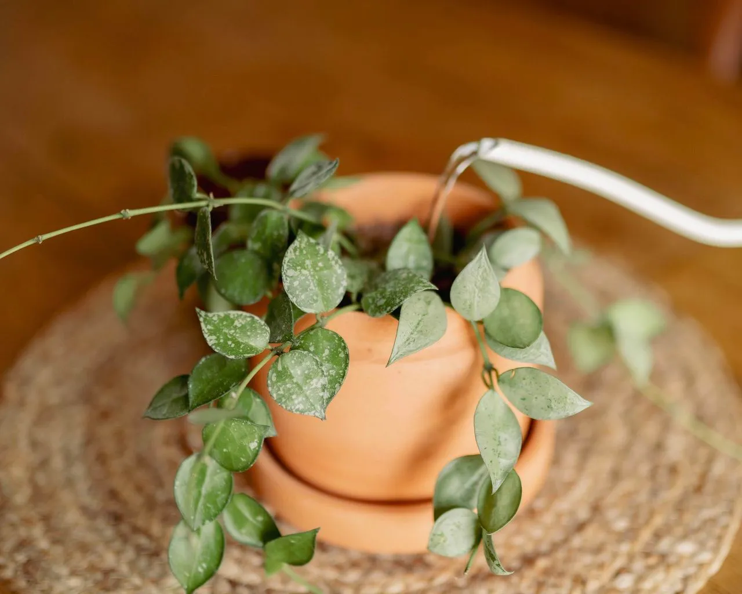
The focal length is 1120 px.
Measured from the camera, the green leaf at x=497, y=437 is 419 mm away.
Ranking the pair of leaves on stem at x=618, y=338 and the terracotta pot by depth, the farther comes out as the pair of leaves on stem.
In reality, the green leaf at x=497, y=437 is 17 mm wide.
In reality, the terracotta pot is 131 mm wide.
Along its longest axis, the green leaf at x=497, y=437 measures 35 mm.
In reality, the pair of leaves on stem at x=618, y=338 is 44 mm wide.
